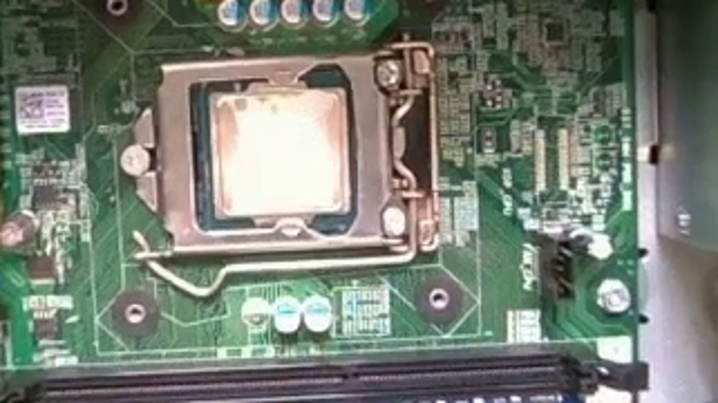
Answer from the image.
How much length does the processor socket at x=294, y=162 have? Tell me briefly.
around 0.073 meters
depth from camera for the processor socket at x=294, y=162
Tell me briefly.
It's 0.211 meters away.
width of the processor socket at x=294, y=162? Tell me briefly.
Just about 0.052 meters.
